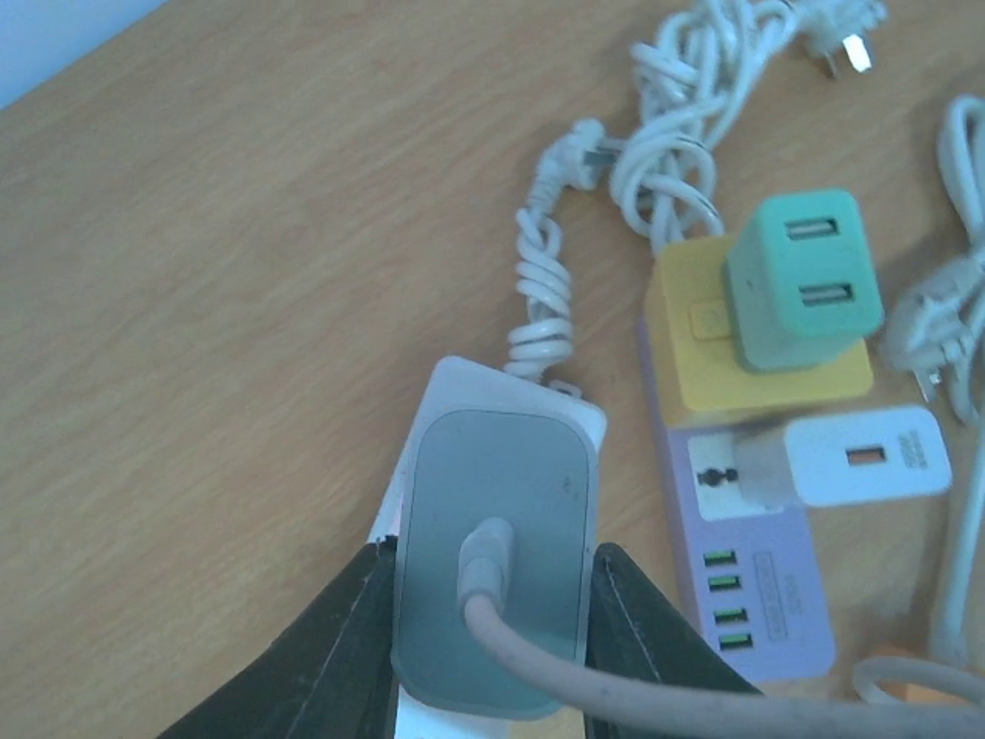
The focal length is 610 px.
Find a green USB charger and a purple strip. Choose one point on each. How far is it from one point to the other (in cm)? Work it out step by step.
Green USB charger: pixel (801, 277), depth ≈ 15.2 cm
Purple strip: pixel (754, 571), depth ≈ 23.5 cm
Difference in the image plane ≈ 10.6 cm
Depth difference = 23.5 − 15.2 = 8.3 cm
Total distance = √(difference in the image plane² + depth difference²) = √(10.6² + 8.3²) = 13.5 cm
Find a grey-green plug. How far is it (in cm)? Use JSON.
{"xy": [493, 556], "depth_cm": 7.9}
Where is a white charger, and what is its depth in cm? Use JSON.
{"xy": [862, 456], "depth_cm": 19.4}
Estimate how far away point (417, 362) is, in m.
0.297
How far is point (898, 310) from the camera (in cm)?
25.9
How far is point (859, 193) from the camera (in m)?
0.295
